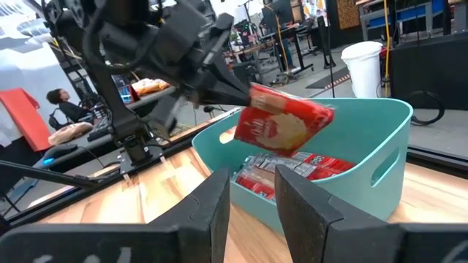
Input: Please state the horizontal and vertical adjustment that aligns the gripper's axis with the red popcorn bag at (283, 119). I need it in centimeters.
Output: 5.2 right, 3.4 down
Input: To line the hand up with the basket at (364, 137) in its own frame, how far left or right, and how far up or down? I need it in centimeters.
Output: 16.3 right, 6.1 down
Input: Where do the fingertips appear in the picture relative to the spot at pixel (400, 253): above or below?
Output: above
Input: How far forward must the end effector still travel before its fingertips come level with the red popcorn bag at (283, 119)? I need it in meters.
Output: 0.190
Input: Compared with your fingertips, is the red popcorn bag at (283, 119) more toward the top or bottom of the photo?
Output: top
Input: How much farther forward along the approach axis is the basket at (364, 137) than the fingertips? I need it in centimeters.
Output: 19.6
